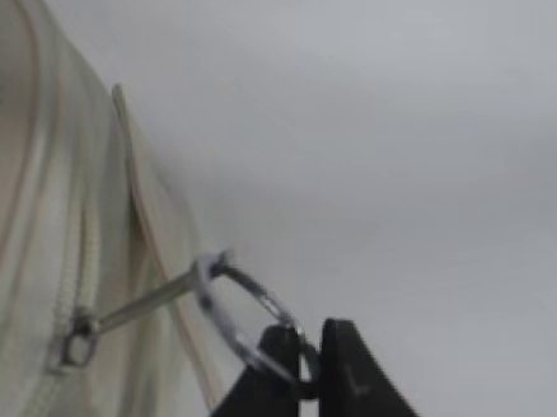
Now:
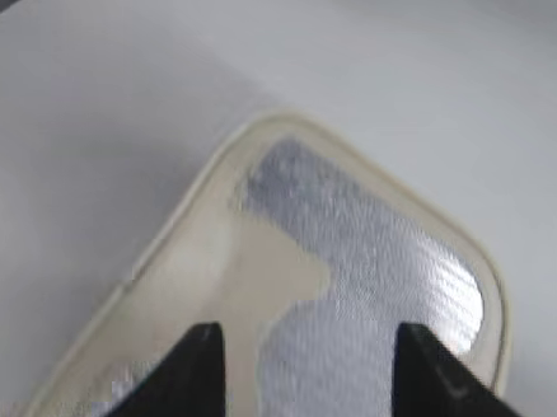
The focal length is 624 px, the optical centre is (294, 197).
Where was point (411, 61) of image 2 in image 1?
out of view
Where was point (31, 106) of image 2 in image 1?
out of view
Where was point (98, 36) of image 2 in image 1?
out of view
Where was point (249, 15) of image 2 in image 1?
out of view
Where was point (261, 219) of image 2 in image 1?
out of view
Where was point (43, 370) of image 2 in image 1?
out of view
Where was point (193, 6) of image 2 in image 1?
out of view
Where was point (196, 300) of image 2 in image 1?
out of view
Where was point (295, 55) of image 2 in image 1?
out of view
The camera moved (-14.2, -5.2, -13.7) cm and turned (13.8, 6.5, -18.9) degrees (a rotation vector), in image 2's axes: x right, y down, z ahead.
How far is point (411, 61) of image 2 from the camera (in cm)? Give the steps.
Same point in image 1: out of view, so can't triangulate
Depth by eye ≈ 53.4 cm
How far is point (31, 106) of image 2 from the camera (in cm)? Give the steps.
Same point in image 1: out of view, so can't triangulate
Depth by eye ≈ 42.8 cm
